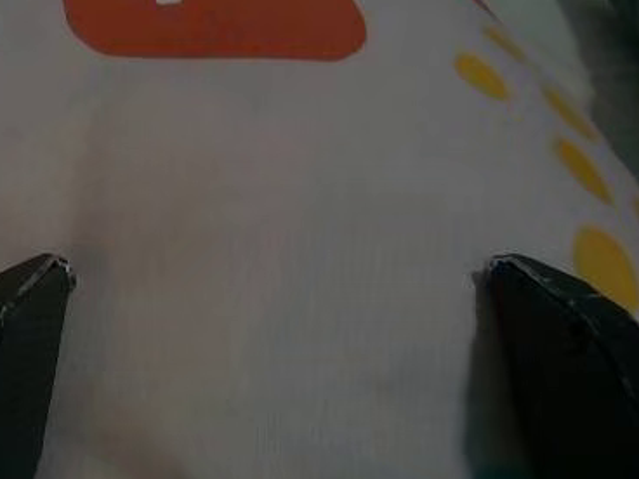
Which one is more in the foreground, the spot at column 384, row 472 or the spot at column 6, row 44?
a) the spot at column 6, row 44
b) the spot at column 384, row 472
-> b
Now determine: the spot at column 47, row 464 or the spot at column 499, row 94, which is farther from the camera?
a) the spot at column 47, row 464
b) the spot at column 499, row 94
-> b
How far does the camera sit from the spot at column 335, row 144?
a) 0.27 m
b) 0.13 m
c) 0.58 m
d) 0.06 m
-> b
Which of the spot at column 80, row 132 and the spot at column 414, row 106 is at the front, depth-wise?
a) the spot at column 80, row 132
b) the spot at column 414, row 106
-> a
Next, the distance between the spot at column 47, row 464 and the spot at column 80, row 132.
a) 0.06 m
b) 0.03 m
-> a
